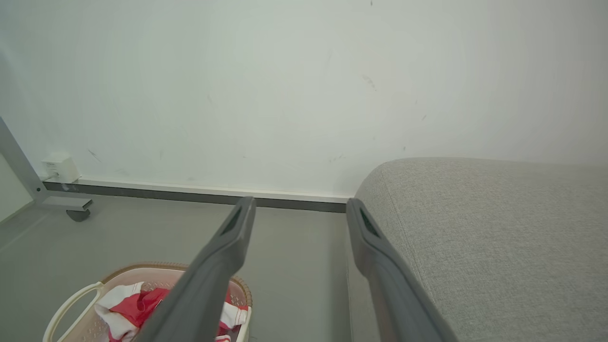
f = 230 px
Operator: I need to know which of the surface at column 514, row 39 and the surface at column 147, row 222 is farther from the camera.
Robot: the surface at column 147, row 222
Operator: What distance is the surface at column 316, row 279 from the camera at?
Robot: 61.2cm
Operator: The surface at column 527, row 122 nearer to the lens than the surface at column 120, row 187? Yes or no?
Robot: yes
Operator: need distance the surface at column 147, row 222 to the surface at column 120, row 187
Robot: 21.6cm
